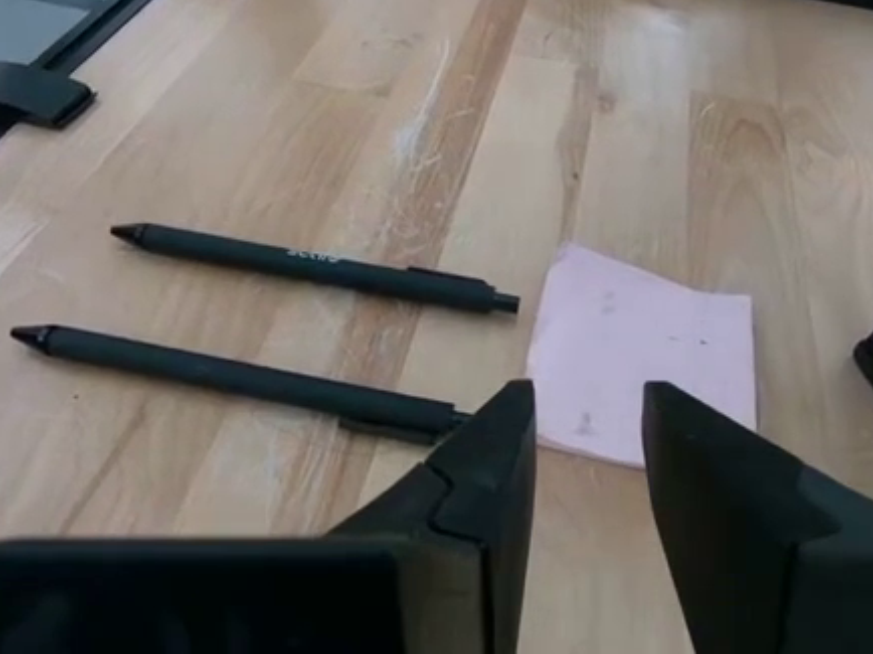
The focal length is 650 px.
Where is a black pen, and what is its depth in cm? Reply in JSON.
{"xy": [421, 284], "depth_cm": 22.5}
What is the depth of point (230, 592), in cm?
3.5
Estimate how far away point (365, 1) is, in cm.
34.8
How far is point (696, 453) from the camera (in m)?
0.079
